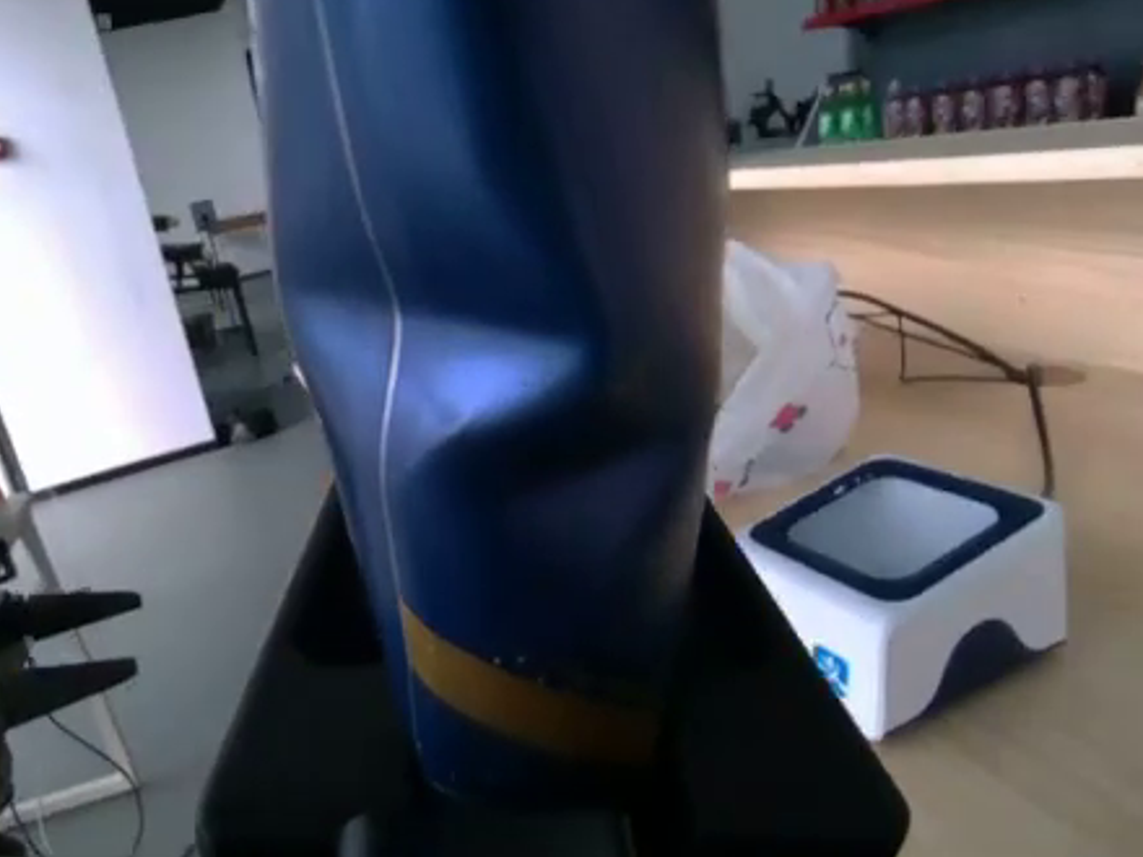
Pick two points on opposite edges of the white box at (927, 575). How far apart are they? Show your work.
Physical size ≈ 12.0 cm
Opposite edges: (862, 462), (988, 680)
Apparent size = √((988 - 862)² + (680 - 462)²) = 252 px
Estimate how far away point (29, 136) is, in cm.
327.7
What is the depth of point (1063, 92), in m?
1.979
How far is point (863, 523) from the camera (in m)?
0.409
